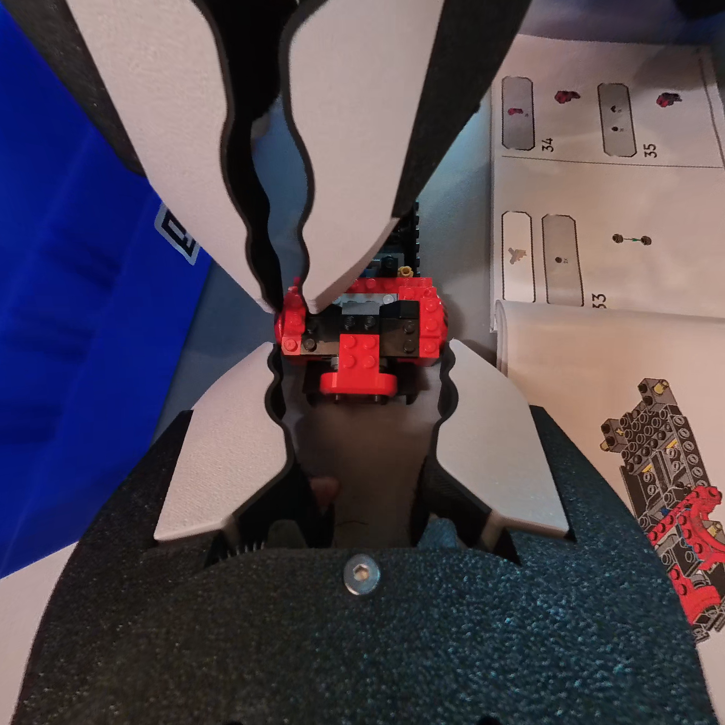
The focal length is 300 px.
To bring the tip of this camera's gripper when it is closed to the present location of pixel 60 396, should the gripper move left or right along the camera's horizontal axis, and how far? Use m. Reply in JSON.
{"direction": "left", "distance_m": 0.087}

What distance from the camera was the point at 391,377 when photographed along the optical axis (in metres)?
0.120

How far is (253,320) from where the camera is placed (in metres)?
0.153

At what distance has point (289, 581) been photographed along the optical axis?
0.160 ft

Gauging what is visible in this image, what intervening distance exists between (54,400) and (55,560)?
93 millimetres

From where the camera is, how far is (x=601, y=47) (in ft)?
0.616

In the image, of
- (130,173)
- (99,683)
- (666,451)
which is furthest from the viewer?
(666,451)

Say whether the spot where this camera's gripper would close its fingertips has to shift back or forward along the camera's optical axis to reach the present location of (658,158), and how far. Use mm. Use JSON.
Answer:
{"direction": "forward", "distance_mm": 21}

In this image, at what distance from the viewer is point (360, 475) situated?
13.2 centimetres

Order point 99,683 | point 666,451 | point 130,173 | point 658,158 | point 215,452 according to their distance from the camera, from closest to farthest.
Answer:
point 99,683 < point 215,452 < point 130,173 < point 666,451 < point 658,158

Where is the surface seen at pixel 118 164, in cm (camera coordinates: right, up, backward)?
(-7.3, 6.0, -9.1)

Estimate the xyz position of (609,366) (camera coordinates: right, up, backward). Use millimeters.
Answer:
(100, -1, -124)

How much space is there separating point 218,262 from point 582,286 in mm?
161

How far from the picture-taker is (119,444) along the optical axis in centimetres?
11.7

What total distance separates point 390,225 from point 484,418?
5.9cm

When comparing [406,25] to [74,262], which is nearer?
[406,25]

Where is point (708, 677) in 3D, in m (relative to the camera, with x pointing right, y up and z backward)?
(0.121, -0.110, -0.106)

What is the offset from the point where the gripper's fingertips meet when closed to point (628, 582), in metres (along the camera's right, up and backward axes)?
(0.045, -0.046, 0.093)

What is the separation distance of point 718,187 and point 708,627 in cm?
20.4

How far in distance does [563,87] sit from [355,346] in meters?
0.207

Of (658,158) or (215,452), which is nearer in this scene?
(215,452)

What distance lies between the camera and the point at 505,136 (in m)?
0.174

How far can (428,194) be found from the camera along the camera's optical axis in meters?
0.168

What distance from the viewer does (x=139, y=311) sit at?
0.113 meters

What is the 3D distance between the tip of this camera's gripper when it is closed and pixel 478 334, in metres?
0.057

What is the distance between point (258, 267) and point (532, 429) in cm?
9.2

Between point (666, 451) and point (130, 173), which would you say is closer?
point (130, 173)
